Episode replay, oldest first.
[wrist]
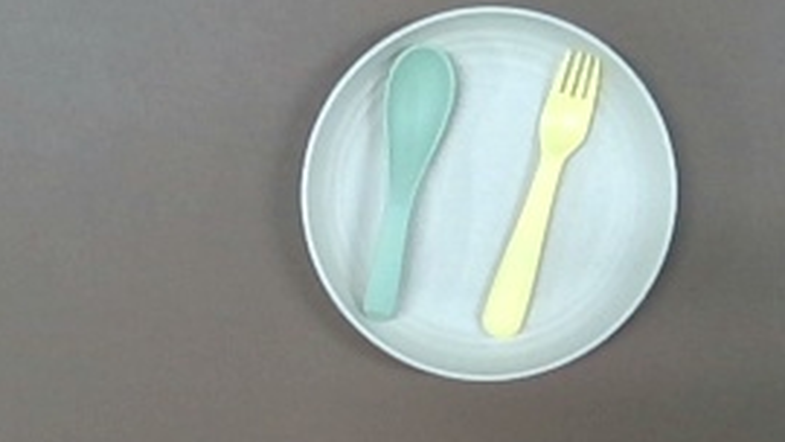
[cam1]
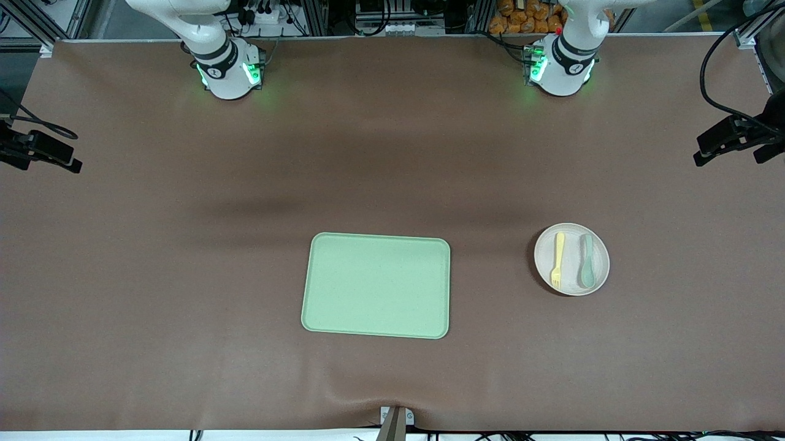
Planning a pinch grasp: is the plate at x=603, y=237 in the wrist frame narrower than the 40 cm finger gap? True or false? True.
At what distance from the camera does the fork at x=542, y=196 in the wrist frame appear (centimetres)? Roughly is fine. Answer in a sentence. That's 62 cm.
